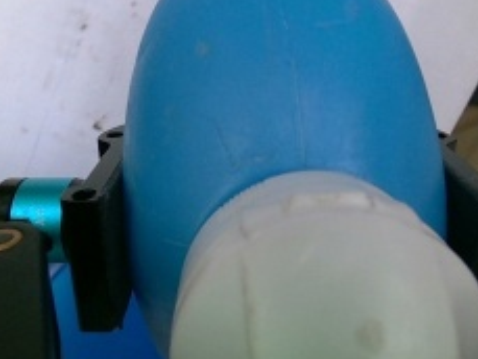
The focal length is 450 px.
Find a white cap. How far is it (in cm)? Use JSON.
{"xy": [330, 303], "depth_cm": 5.2}
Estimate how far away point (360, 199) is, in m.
0.06
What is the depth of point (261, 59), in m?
0.08
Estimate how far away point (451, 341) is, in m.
0.05
